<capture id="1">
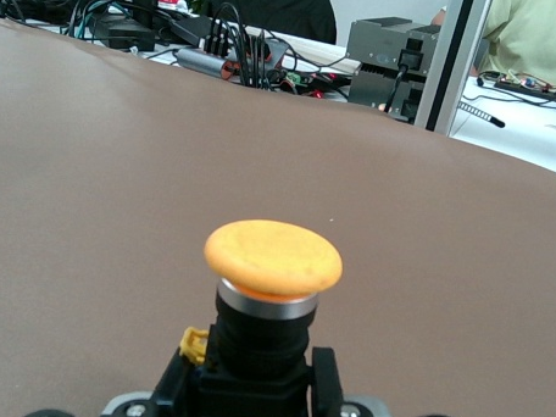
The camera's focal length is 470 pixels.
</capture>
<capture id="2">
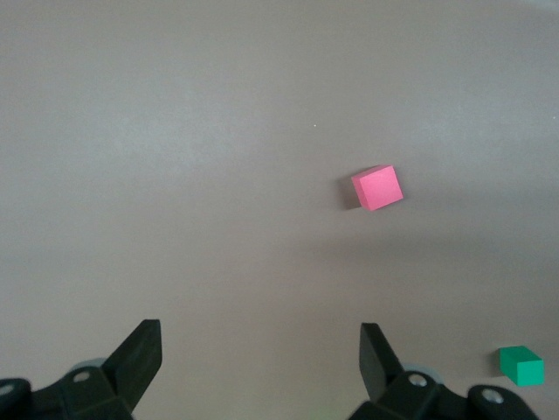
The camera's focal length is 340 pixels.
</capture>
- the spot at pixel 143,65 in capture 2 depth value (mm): 583
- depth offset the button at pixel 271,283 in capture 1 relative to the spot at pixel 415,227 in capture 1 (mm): -241
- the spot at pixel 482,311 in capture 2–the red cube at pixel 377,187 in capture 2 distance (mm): 349
